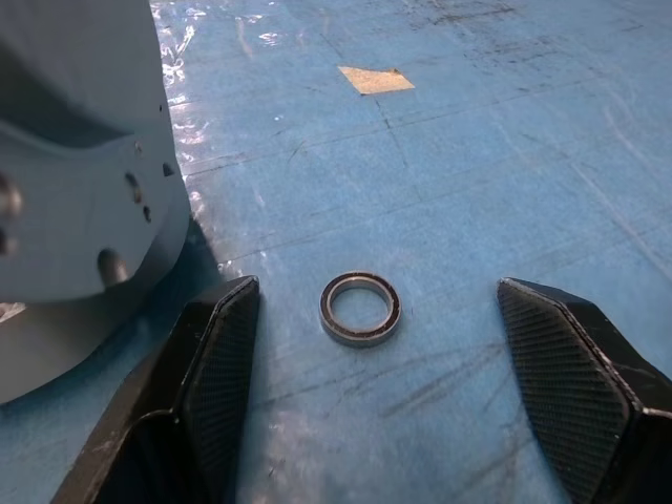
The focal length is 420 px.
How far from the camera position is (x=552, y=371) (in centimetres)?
7.8

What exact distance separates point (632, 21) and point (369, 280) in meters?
0.249

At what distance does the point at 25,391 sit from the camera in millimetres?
84

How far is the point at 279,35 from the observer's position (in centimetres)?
20.9

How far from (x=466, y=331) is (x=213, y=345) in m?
0.063

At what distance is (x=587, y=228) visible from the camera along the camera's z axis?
0.421 feet

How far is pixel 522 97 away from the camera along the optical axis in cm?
17.6

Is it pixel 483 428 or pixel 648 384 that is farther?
pixel 483 428

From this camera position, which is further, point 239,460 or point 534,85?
point 534,85

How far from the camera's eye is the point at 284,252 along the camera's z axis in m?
0.118

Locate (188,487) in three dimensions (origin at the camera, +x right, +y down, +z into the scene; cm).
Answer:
(-2.3, 3.7, 6.4)

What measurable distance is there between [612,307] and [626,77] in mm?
141

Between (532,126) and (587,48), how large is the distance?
3.57 inches

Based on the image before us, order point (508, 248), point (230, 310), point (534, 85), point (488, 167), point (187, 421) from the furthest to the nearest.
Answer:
point (534, 85) → point (488, 167) → point (508, 248) → point (230, 310) → point (187, 421)

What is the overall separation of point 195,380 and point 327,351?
0.134 ft

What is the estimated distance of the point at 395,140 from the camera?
0.503ft

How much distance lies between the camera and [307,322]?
0.104m

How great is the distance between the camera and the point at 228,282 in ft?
0.321

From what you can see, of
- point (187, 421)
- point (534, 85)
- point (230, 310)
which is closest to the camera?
point (187, 421)

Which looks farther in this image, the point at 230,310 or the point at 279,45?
the point at 279,45

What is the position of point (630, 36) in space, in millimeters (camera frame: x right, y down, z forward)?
(160, -119, 223)

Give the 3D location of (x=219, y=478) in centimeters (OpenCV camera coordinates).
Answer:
(-2.0, 3.9, 7.1)

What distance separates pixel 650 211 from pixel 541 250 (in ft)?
0.149
